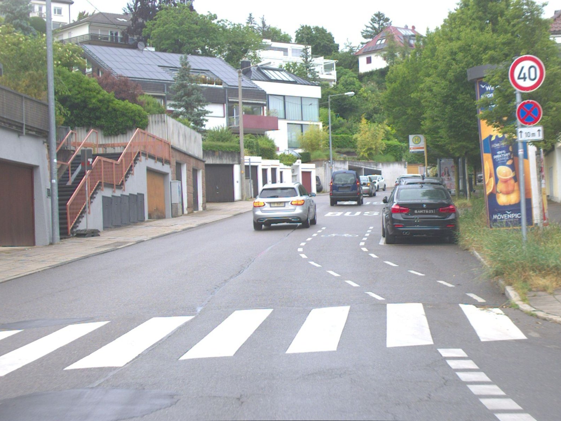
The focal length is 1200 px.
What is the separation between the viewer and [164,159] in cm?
4844

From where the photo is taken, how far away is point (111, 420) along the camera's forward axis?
347 inches

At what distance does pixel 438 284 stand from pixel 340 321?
206 inches

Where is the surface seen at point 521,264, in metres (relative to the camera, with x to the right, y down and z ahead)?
(3.58, 0.80, 17.80)

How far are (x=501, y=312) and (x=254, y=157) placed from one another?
58.6 meters

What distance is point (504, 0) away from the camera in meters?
31.1

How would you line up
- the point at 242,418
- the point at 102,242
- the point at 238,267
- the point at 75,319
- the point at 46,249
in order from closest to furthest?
the point at 242,418 < the point at 75,319 < the point at 238,267 < the point at 46,249 < the point at 102,242

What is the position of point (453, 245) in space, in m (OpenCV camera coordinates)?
(4.12, 0.83, 28.48)

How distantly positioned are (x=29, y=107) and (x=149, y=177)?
44.6 feet

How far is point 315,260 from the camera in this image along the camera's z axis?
81.0 ft

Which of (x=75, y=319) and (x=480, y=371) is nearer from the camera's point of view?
(x=480, y=371)

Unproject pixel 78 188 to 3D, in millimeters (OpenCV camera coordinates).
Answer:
(-6654, -726, 39625)

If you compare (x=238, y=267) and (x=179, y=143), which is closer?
(x=238, y=267)

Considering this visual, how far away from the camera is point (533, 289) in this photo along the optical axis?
56.3ft

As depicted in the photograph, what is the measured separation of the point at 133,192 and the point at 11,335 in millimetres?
28423

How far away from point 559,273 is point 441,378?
7.50m

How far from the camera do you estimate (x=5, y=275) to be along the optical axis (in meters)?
23.6

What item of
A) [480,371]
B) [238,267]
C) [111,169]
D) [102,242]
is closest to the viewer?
[480,371]

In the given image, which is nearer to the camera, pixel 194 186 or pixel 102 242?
pixel 102 242

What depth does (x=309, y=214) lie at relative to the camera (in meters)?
36.9

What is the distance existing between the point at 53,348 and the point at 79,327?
192 cm

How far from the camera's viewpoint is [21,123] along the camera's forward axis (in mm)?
31705

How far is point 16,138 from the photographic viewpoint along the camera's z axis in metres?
31.4
